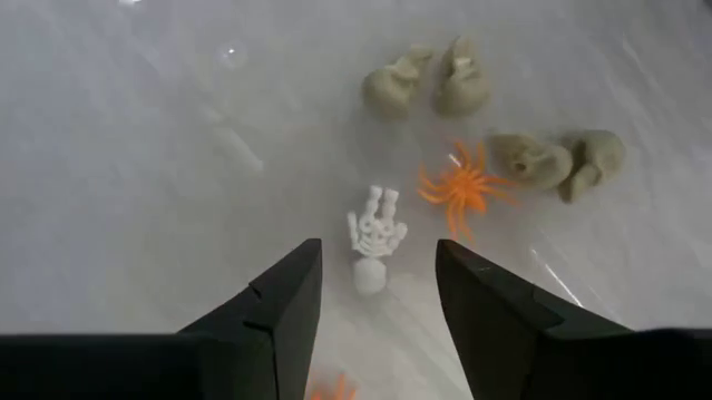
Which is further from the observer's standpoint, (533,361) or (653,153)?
(653,153)

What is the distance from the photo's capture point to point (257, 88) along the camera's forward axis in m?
0.12

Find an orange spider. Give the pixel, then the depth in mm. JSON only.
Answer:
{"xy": [461, 188], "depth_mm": 122}

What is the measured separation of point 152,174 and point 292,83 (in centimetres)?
5.8

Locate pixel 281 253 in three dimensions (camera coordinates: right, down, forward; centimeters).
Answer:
(-2.6, 1.9, 12.7)

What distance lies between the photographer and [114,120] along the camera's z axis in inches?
4.77

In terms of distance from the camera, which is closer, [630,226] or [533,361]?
[533,361]

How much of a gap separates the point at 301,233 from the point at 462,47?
0.08 meters

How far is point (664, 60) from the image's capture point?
0.12 metres

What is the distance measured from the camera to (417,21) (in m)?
0.12

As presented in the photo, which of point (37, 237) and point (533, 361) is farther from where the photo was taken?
point (37, 237)

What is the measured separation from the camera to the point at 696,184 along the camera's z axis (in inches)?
4.78

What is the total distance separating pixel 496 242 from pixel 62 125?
0.15 metres

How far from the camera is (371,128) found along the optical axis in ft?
0.39

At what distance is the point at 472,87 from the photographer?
11.5 centimetres

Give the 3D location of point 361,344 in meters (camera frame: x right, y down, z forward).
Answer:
(0.002, 0.052, 0.131)

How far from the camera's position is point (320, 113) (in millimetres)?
120

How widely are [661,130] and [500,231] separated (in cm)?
6.2
